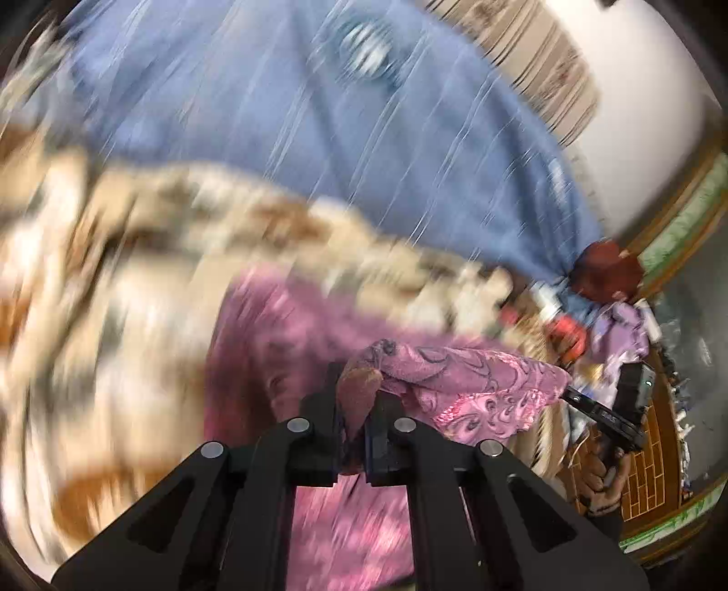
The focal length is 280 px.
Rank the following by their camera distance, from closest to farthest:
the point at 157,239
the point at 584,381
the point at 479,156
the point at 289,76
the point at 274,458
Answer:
the point at 274,458, the point at 157,239, the point at 289,76, the point at 479,156, the point at 584,381

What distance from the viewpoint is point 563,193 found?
1.863 feet

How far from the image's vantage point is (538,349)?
0.573 metres

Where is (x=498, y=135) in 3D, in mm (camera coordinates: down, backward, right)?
(-320, -424, 282)

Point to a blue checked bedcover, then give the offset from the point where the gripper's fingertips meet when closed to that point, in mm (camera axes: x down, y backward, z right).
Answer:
[364,136], offset (-280, -240, 16)

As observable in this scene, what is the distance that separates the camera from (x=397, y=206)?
0.458 meters

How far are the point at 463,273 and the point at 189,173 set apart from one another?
522 millimetres

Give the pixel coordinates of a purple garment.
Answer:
[619, 332]

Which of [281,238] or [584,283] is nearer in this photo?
[281,238]

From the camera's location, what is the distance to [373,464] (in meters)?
0.069

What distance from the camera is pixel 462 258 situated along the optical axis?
56.3cm

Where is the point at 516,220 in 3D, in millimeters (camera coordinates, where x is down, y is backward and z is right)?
(-188, -567, 386)

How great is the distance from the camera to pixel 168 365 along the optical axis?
185 mm

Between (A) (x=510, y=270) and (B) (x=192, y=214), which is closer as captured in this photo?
(B) (x=192, y=214)

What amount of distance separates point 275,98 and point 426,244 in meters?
0.370

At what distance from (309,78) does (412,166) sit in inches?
8.69

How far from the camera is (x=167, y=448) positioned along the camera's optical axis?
0.156m

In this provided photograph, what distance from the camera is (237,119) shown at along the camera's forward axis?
295mm

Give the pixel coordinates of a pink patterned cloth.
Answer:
(468, 382)
